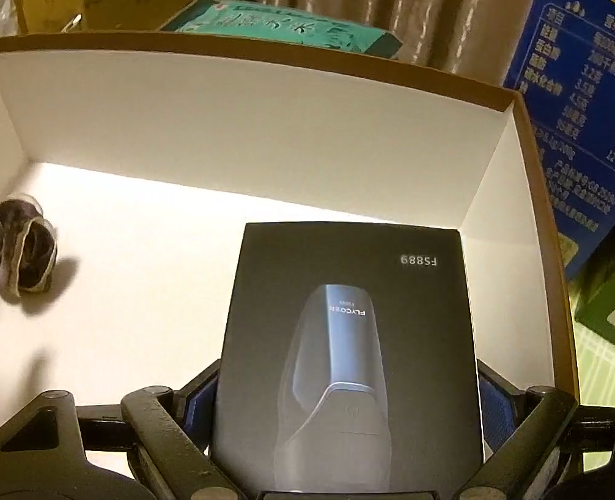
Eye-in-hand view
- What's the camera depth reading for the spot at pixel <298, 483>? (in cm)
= 9.9
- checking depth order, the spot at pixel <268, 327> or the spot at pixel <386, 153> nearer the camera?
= spot at pixel <268, 327>
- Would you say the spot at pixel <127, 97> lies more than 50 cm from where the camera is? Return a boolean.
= False
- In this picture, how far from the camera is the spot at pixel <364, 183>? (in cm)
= 26.7
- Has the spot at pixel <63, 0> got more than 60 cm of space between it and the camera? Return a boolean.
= True
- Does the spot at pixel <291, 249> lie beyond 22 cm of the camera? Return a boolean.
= False
